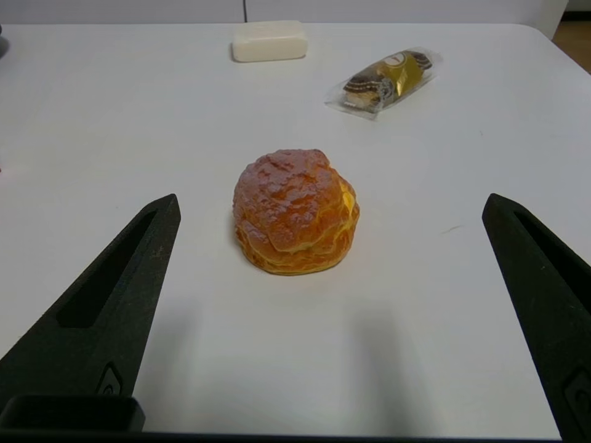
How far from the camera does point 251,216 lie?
215 mm

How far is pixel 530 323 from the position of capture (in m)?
0.099

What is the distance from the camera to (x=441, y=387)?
183 mm

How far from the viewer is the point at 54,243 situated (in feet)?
0.847

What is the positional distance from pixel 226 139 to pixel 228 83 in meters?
0.124

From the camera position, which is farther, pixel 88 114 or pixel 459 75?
pixel 459 75

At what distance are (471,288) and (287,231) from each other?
4.39 inches

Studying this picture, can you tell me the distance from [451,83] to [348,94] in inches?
5.39

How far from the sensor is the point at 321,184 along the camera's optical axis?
0.211 metres

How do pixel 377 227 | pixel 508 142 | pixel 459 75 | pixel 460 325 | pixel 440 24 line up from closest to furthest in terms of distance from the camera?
pixel 460 325, pixel 377 227, pixel 508 142, pixel 459 75, pixel 440 24

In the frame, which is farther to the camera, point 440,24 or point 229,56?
point 440,24

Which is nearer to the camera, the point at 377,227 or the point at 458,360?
the point at 458,360

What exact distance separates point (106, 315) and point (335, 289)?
16.1 cm

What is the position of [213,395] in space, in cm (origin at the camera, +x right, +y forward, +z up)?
(-3.8, 18.2, -8.0)

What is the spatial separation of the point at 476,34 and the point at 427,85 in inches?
7.97

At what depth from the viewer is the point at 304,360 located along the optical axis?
19.4cm

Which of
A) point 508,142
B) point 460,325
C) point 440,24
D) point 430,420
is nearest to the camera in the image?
point 430,420

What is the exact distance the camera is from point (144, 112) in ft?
1.308

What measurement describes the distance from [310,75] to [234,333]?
345mm

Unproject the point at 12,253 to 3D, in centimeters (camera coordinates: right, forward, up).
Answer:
(-18.0, 25.2, -2.0)

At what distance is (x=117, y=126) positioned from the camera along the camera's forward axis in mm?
377

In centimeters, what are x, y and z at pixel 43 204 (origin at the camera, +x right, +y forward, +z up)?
(-18.3, 28.8, 1.2)

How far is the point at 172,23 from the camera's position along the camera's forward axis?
613 mm
